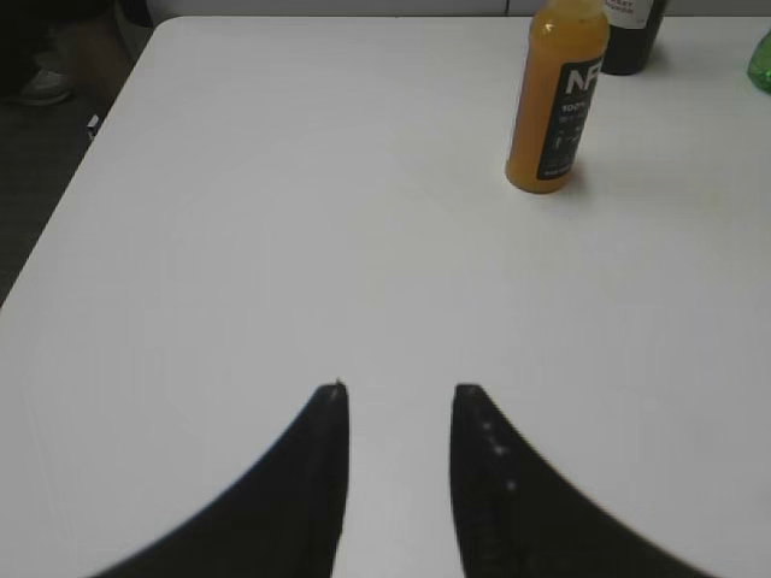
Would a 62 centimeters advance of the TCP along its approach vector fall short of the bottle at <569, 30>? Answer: no
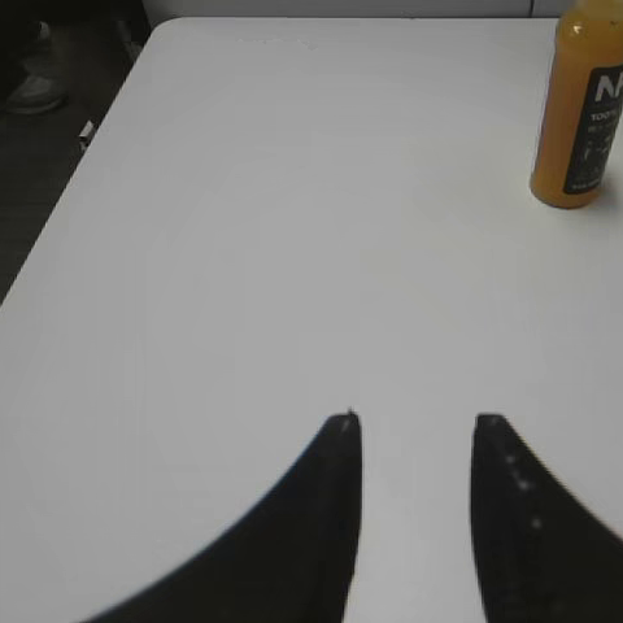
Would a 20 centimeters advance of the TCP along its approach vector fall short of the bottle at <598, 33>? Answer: yes
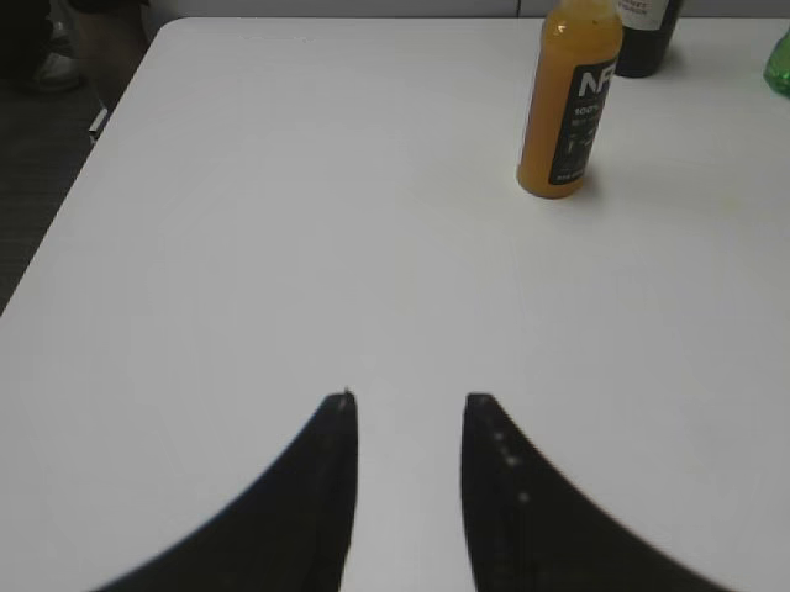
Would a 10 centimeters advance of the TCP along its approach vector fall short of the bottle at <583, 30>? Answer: yes
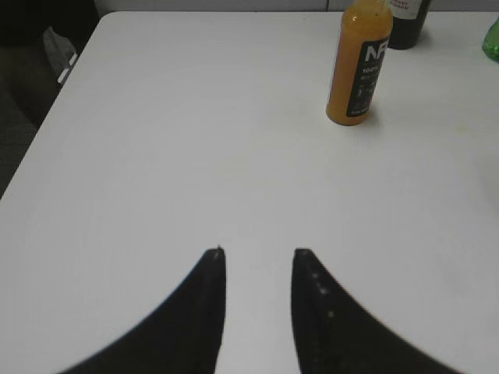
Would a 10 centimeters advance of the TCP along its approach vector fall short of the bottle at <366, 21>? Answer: yes
